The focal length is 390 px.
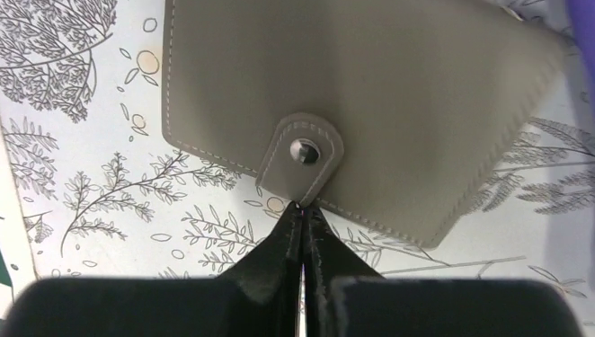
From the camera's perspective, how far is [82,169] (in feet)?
0.579

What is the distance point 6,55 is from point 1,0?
0.86 inches

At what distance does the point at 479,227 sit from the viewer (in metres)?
0.136

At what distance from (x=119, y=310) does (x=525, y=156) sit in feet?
0.409

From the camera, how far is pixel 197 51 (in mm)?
117

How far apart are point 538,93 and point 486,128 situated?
16mm

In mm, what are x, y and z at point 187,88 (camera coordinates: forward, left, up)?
(124, 35, 26)

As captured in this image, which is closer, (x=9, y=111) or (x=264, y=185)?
(x=264, y=185)

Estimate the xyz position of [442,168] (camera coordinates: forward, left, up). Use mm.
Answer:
(116, -44, 0)

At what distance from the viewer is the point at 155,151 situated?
0.160 meters

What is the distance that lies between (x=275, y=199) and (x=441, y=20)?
0.089 metres

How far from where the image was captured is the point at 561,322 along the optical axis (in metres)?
0.032

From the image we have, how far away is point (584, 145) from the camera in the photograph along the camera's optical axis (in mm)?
114

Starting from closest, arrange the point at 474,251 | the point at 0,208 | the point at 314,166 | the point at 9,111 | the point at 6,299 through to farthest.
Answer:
the point at 314,166 → the point at 474,251 → the point at 9,111 → the point at 0,208 → the point at 6,299

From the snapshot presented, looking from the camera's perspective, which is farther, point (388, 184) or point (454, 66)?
point (388, 184)

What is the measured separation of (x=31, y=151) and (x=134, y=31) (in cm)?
8.8

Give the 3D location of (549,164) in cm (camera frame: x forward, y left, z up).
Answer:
(12.0, -7.9, 0.1)

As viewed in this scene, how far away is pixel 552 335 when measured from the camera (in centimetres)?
3.1

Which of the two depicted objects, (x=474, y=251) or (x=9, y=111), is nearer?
(x=474, y=251)

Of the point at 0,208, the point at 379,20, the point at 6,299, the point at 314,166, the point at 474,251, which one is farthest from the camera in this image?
the point at 6,299

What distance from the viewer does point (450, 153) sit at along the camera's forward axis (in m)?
0.113

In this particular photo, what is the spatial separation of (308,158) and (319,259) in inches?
1.50

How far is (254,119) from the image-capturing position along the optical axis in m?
0.123
